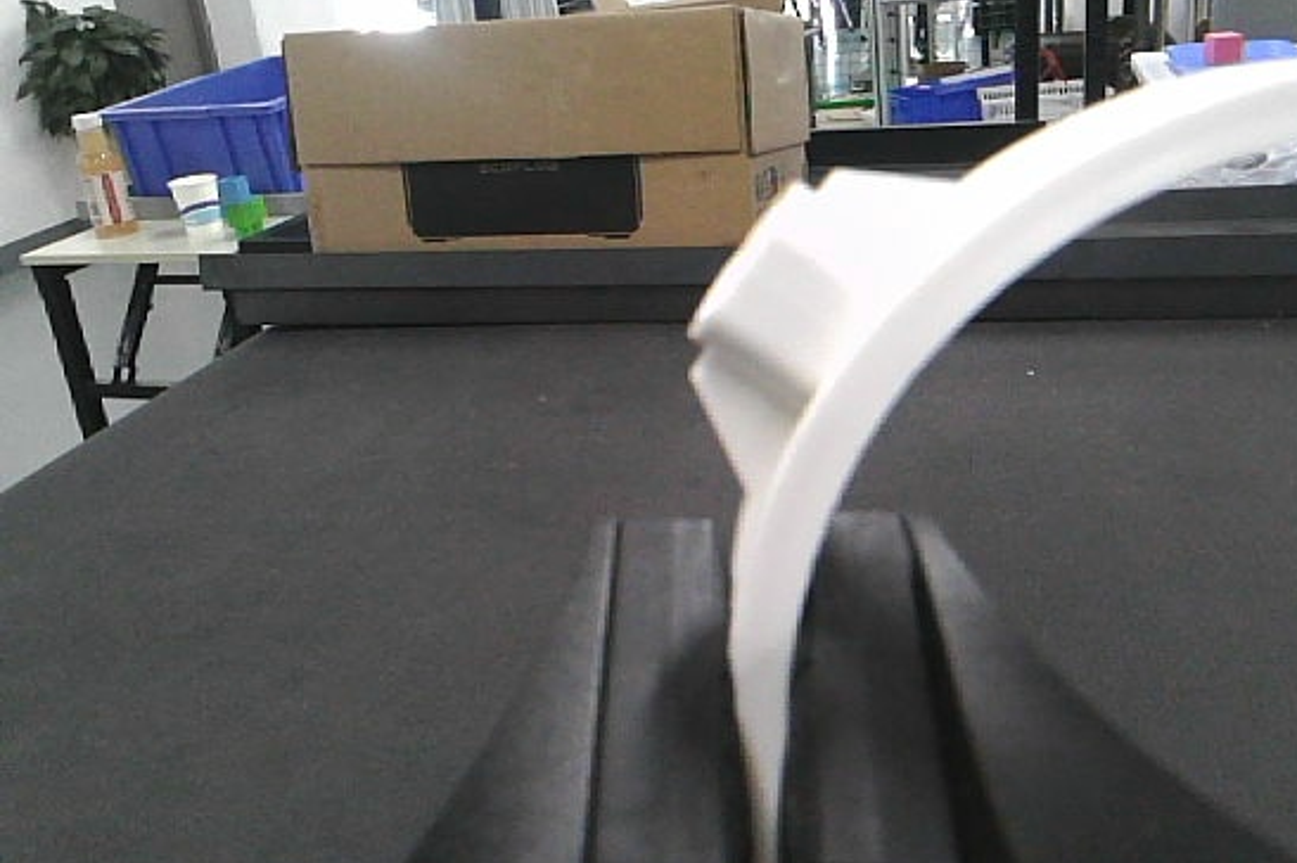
**Question:** If the photo were rotated 360 degrees, which side would the blue bin seen at 219,122 end up on, right or left?
a. left b. right
**Answer:** a. left

**Question:** Would the blue bin seen at 219,122 mostly fit inside a crop of the image's left half?
a. no b. yes
**Answer:** b. yes

